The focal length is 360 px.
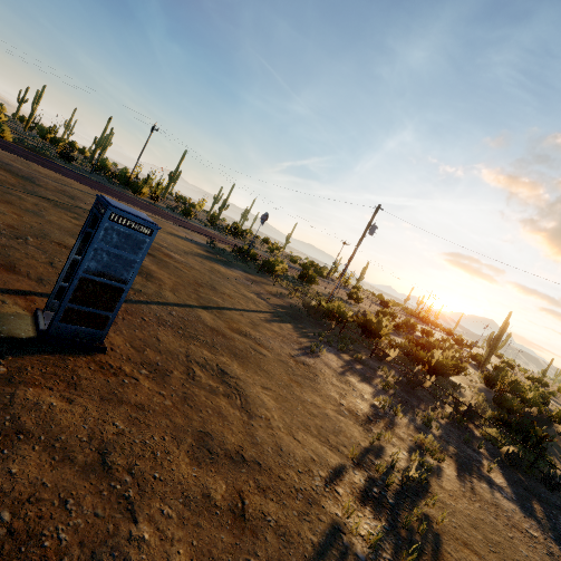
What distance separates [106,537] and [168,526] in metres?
0.72

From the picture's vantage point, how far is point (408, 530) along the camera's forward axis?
21.7ft

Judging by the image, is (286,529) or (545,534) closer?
(286,529)

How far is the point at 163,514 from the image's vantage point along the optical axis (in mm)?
4304

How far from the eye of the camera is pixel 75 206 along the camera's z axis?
18.2 meters

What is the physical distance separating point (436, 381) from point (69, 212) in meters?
21.6

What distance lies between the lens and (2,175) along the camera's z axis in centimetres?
1691

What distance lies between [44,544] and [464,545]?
7.30 meters

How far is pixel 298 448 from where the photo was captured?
23.9ft

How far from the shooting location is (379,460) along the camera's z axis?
8.76m

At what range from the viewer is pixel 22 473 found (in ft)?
12.6

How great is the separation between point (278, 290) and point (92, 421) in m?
20.9

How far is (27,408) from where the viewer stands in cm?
464

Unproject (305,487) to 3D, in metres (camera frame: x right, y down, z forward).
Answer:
(0.40, 3.49, 6.19)

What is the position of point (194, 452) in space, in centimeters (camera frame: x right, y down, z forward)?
(-135, 267, 564)

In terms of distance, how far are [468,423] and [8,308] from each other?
17908 millimetres

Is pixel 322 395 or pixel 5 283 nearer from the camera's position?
pixel 5 283

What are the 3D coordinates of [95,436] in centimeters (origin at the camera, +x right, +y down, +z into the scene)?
(-252, 211, 484)

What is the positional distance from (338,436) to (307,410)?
0.97m

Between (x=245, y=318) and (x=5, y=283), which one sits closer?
(x=5, y=283)

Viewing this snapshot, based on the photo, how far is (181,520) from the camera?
14.4 ft

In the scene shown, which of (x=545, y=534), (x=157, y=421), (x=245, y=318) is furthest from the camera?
(x=245, y=318)

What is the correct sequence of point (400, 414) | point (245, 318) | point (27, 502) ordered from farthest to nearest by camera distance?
point (245, 318) → point (400, 414) → point (27, 502)
